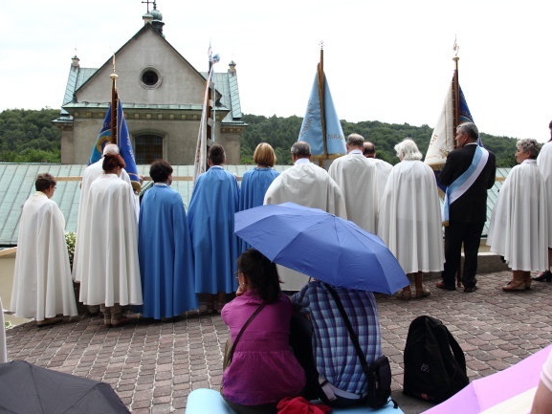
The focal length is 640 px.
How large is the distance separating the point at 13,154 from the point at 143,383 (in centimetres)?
4221

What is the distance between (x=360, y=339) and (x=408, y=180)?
4.57 m

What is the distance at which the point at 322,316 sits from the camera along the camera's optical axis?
13.7 ft

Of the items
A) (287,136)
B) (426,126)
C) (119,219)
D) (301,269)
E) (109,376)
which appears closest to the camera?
(301,269)

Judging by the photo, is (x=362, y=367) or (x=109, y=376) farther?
(x=109, y=376)

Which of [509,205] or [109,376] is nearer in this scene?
[109,376]

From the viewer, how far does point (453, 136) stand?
389 inches

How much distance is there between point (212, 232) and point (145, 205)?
0.91 metres

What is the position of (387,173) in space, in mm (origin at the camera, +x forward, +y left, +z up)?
(9552, -1668, 499)

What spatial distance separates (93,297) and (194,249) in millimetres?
1361

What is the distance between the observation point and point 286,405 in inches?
148

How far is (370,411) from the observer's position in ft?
13.4

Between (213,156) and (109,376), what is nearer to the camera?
(109,376)

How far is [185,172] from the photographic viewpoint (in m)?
20.0

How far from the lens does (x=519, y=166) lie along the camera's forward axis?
8642mm

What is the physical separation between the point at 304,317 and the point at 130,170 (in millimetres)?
5918

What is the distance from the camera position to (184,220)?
27.0ft

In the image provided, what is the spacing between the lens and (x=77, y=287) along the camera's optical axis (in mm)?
8976

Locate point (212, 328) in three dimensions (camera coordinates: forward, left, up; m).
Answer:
(7.45, 0.73, -1.40)

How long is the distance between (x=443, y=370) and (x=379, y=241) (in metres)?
1.04

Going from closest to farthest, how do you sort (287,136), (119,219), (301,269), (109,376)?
(301,269), (109,376), (119,219), (287,136)

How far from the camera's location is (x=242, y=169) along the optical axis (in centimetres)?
2087

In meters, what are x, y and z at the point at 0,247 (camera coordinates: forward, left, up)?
(17.33, 7.35, -1.07)
